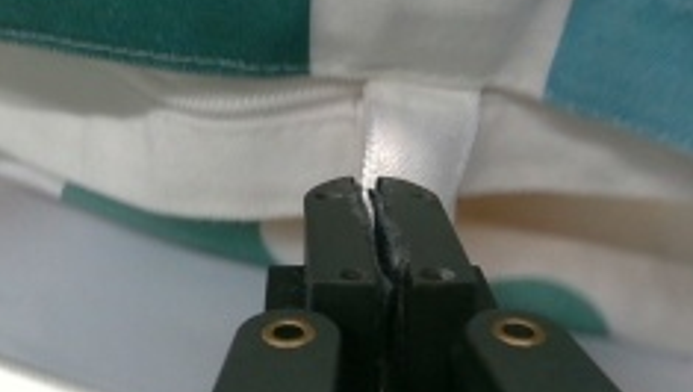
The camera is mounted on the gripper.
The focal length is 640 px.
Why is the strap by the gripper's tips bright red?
It isn't red; it's white.
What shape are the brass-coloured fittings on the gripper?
They are round rings with a hole in the middle.
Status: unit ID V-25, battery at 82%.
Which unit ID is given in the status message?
V-25
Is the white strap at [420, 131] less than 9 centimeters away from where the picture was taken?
No
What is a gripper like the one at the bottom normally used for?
Grasping and holding objects
